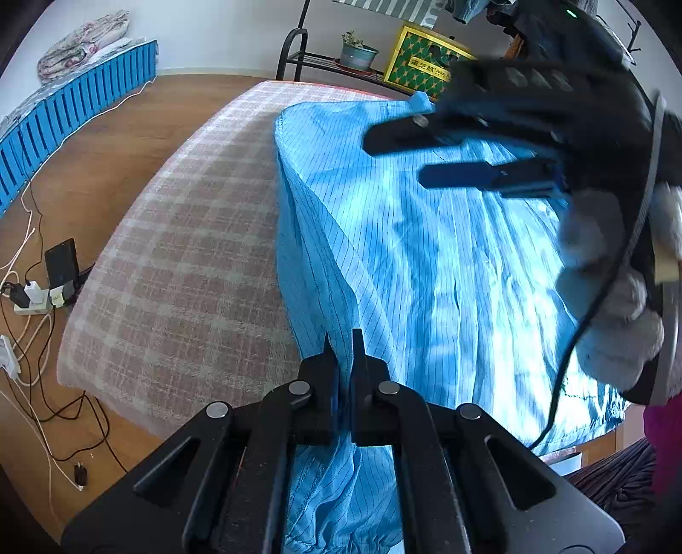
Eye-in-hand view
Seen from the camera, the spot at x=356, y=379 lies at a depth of 8.4 centimetres.
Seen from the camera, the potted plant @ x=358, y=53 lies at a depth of 78.7 centimetres.
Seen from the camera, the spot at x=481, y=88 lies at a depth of 6.2 centimetres.
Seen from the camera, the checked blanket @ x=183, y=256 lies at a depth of 20.6 centimetres.
